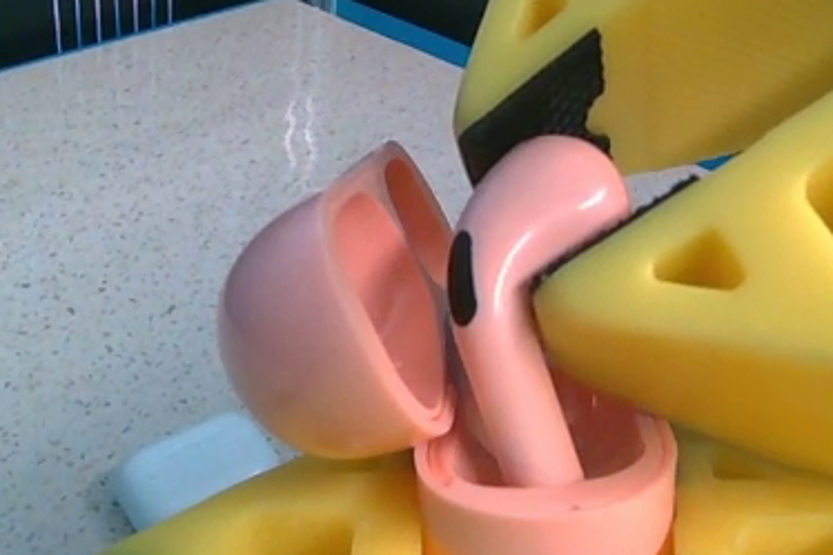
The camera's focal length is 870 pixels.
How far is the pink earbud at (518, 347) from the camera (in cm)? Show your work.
True size ≈ 2.7 cm
Opposite edges: (498, 467), (555, 139)
Apparent size = √((555 − 498)² + (467 − 139)²) = 333 px
Depth = focal length × true size ÷ apparent size = 870 × 2.7 ÷ 333 = 7.1 cm
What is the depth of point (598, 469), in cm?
7.2
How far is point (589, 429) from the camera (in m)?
0.074
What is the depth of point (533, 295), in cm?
6.9
